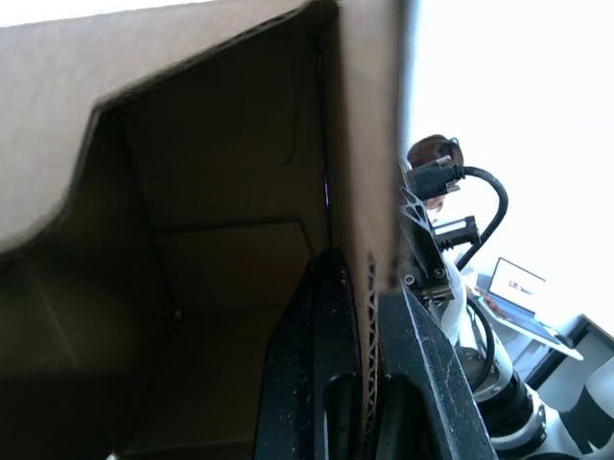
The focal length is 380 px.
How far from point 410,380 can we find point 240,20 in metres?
0.059

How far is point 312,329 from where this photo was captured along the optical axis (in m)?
0.068

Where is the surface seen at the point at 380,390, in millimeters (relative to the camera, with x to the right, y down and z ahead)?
(12, 26, 61)

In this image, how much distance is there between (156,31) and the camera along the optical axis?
0.050 m

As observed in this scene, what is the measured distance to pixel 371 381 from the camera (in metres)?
0.061

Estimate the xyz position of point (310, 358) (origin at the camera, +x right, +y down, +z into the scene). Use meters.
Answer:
(0.000, 0.022, 0.064)

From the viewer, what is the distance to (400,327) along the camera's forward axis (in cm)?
6.7

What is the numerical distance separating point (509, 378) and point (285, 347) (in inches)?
10.80

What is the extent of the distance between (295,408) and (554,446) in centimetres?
33.0

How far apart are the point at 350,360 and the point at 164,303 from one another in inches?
4.51

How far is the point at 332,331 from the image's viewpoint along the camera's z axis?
6.7 centimetres

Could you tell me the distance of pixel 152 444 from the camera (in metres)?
0.110

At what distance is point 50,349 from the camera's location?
0.322 feet

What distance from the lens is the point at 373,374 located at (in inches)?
2.40

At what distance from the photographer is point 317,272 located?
3.19 inches

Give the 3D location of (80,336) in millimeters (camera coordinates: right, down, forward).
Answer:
(-66, 31, 108)

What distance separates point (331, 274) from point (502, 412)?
0.909ft
